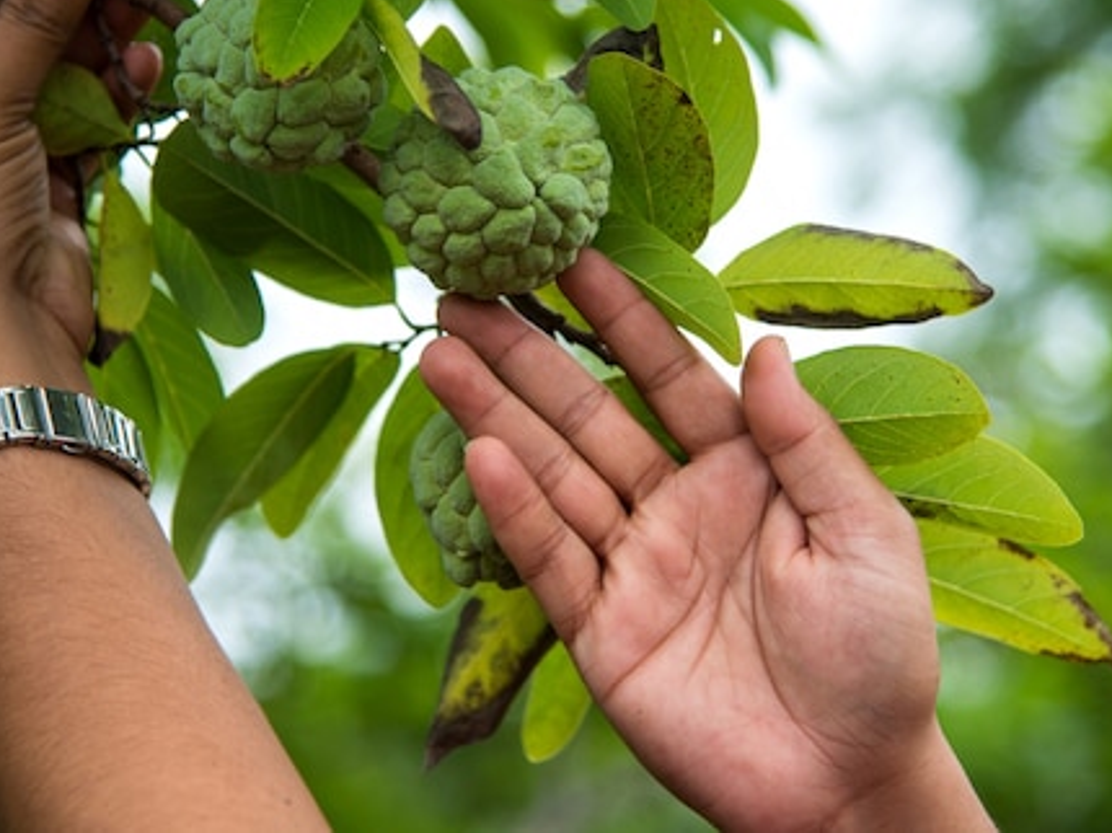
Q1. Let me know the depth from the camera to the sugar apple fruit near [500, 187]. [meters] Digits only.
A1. 0.628

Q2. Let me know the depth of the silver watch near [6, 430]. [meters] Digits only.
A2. 0.687

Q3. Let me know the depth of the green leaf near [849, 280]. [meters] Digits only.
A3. 0.671

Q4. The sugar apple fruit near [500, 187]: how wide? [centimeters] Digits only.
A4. 5.7

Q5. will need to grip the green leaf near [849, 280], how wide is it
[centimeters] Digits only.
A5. 2.5

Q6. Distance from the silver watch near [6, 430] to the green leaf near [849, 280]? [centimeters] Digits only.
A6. 22.7

